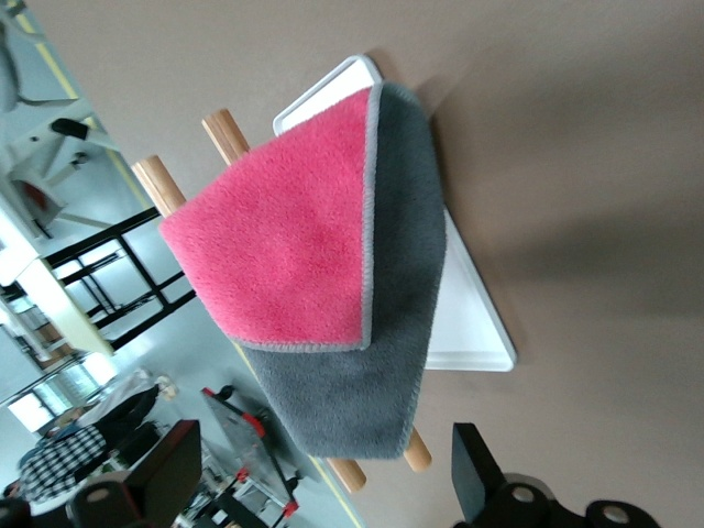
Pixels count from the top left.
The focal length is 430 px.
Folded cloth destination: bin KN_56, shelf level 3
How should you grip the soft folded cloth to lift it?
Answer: Pinch a folded edge gently
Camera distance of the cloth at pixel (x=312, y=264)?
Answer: 22.2 cm
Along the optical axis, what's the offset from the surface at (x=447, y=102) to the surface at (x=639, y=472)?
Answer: 5.8 cm
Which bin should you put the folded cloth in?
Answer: The folded cloth should go in bin KN_56.
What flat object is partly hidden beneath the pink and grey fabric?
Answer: A white tray
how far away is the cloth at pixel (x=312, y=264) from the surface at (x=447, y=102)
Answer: 12.1 cm
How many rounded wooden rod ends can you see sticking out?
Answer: You can see four wooden rod ends.
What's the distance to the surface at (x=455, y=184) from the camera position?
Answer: 26.8 cm
